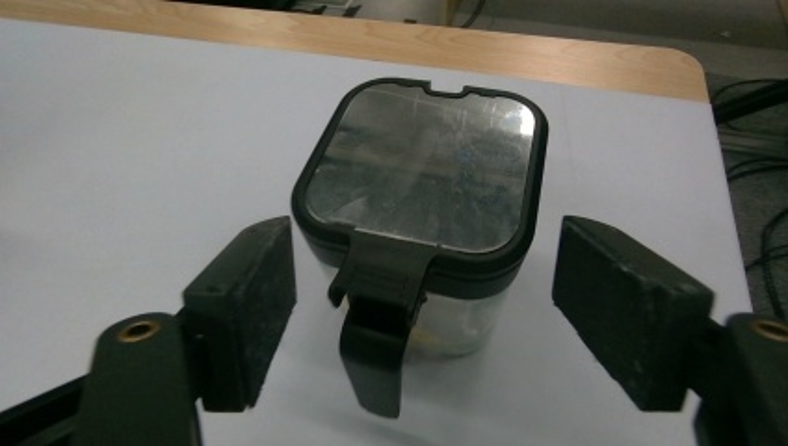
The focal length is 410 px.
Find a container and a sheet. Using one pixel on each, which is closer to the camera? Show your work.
Container: pixel (422, 212), depth ≈ 11.2 cm
Sheet: pixel (114, 140), depth ≈ 27.3 cm
Depths: 11.2 < 27.3
Closer to the camera: container
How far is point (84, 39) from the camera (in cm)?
35.0
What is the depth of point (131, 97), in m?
0.30
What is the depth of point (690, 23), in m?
1.61
